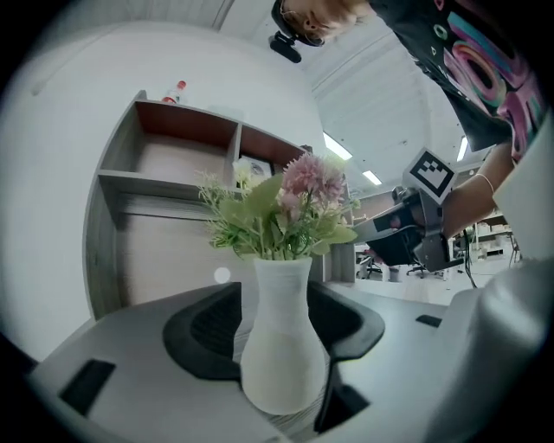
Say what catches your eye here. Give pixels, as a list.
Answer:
- vase [282,355]

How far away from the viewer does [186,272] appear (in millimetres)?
328

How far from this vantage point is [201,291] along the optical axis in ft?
0.254

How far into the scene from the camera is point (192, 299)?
64 millimetres

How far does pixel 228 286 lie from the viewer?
0.091 metres

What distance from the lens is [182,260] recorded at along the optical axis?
328 millimetres

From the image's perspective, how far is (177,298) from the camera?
0.202 ft
